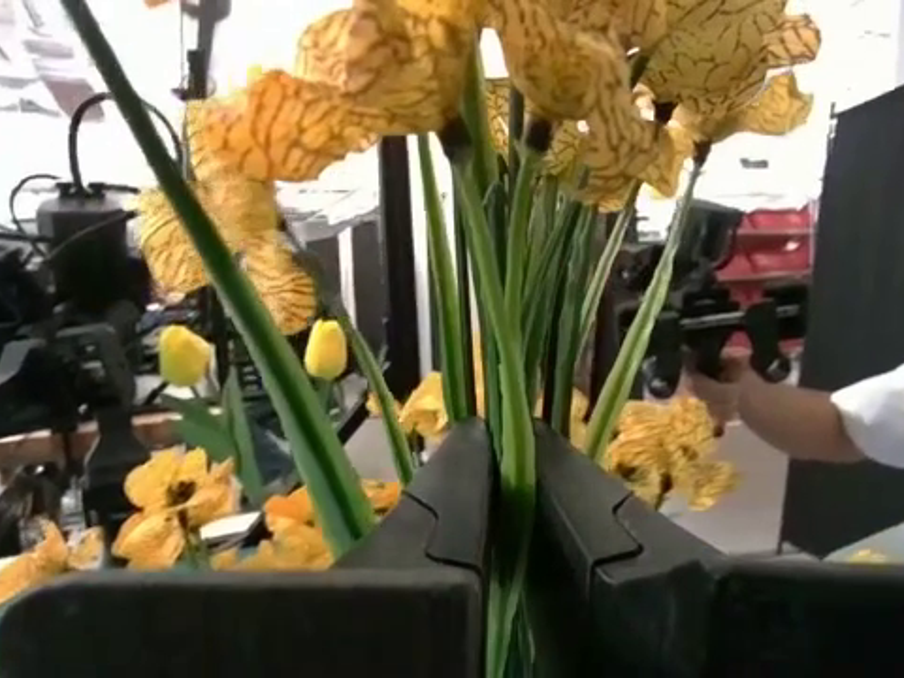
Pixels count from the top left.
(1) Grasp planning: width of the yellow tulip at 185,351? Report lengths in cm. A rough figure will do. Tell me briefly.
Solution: 4 cm, roughly.
